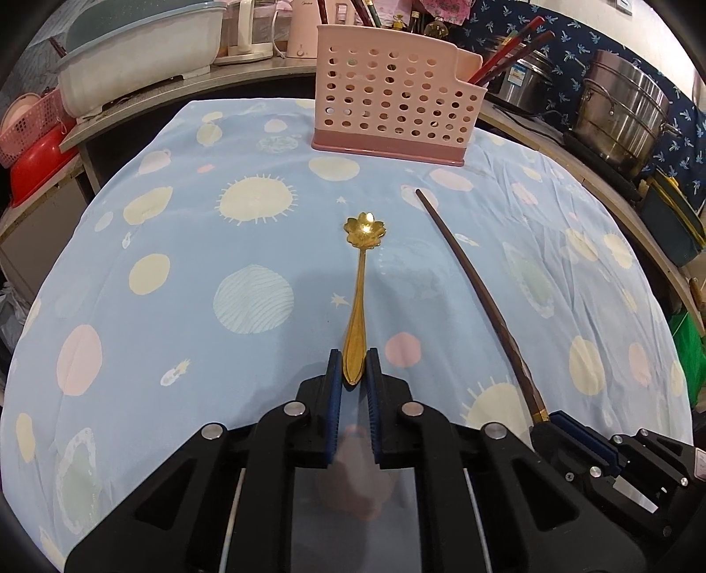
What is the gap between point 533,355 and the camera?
141 millimetres

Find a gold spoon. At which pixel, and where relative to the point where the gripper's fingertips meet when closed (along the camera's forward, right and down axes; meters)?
[360, 291], offset (0.026, 0.004, -0.032)

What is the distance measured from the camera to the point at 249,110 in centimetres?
32.1

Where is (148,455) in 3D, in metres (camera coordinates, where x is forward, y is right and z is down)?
(0.081, -0.096, 0.080)

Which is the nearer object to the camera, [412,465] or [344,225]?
[412,465]

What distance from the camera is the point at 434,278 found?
0.170 meters

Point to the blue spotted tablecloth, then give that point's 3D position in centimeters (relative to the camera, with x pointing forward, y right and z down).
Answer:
[177, 273], at (14.8, -11.3, -0.8)

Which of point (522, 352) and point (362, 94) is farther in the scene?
point (362, 94)

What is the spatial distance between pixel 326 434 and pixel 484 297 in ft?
0.450

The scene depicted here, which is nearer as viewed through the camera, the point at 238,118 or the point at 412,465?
the point at 412,465

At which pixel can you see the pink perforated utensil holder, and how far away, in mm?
(393,102), 229 mm

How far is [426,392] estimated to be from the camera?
12.3 cm

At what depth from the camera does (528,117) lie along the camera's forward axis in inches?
24.81

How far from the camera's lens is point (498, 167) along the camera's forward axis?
302mm

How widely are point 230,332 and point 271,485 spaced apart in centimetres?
9.7

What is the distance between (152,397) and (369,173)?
24.6 cm

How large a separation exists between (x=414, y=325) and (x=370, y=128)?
219 mm

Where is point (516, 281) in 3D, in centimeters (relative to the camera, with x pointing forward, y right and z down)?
(17.8, 12.2, -0.4)

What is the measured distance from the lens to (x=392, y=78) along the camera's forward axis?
20.8 centimetres

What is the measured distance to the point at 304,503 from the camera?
0.275 feet
